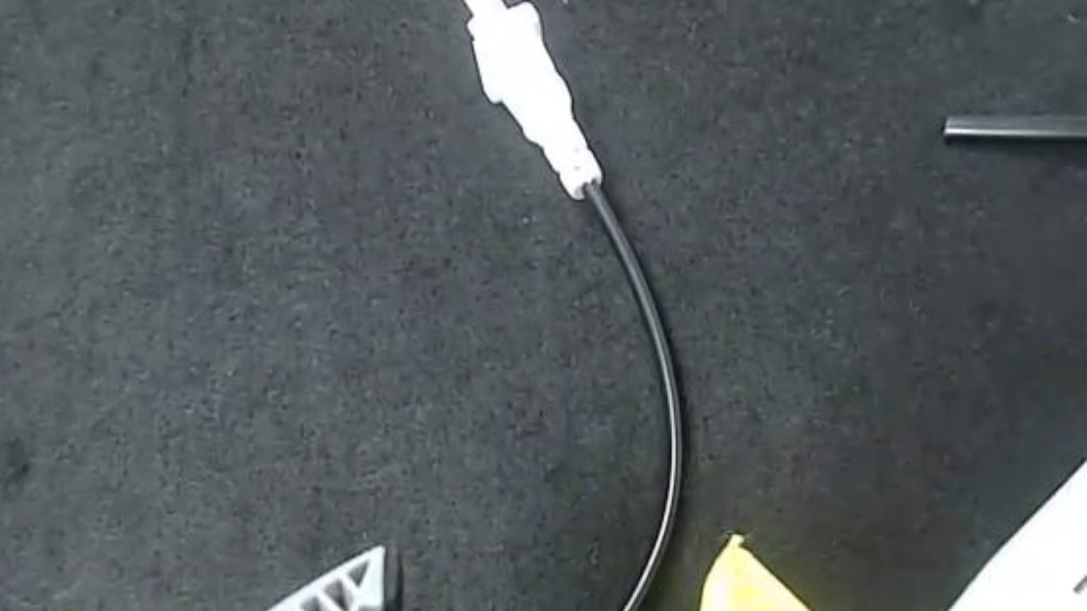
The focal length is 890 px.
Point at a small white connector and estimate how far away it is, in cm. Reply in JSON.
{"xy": [519, 75], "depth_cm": 19.1}
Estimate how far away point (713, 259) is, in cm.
18.3
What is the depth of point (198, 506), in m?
0.18
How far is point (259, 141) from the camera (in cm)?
20.6
